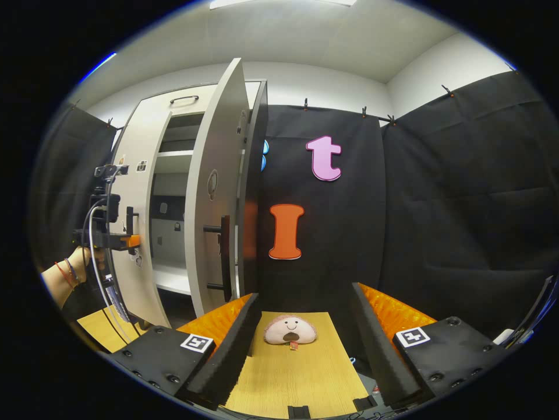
Comparing point (386, 202) and point (350, 94), the smaller distance from the camera belongs to point (386, 202).
The range from the camera to point (334, 281) is 978 mm.
A straight line from point (386, 202) to point (350, 94) would be 1363 mm long.
Relative to the camera, point (430, 97) is deeper than point (254, 177) by 366 mm.
The distance separating point (254, 177) and point (318, 289) is roughly 796 mm.
In this image, the depth of point (277, 263) is roughly 971 mm.
